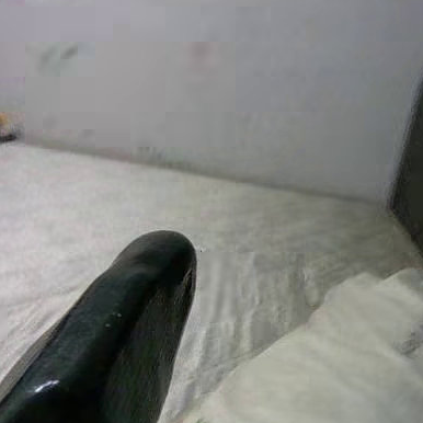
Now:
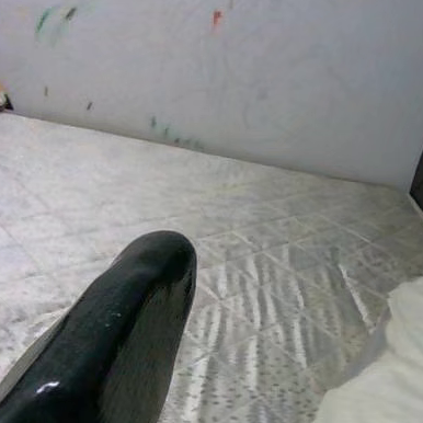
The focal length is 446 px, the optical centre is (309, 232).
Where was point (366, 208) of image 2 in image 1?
[340, 221]
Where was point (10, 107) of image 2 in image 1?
[14, 137]
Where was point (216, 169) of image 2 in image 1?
[199, 188]
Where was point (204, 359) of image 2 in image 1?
hidden
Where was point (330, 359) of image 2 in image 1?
hidden
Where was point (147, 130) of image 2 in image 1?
[140, 154]
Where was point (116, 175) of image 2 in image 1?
[104, 194]
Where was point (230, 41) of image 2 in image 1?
[212, 71]
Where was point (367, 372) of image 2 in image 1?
[278, 341]
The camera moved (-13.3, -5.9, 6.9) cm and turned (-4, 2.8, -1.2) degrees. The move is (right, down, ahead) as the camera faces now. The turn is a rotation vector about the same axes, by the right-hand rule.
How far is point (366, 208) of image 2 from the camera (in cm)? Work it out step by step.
Match in image 1: (340, 221)
Lens distortion: small
With the camera's turn undone = (340, 221) rotated by (4, -2.8, 1.2) degrees = (319, 190)
Parallax in x = 319 - 366 = -47 px
Pixels from centre = 319 - 309 = 10 px
Depth = (focal length × move right - pixels from centre × move ahead) / parallax = (446 × (-13.3) - 10 × 6.9) / (-47) = (-5931.8 - 69) / (-47) = -6000.8 / (-47) = 127.7 cm
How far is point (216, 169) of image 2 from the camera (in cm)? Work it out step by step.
Match in image 1: (199, 188)
Lens distortion: small
With the camera's turn undone = (199, 188) rotated by (4, -2.8, 1.2) degrees = (176, 153)
Parallax in x = 176 - 216 = -40 px
Pixels from centre = 176 - 309 = -133 px
Depth = (focal length × move right - pixels from centre × move ahead) / parallax = (446 × (-13.3) - (-133) × 6.9) / (-40) = (-5931.8 - (-917.7)) / (-40) = -5014.1 / (-40) = 125.4 cm
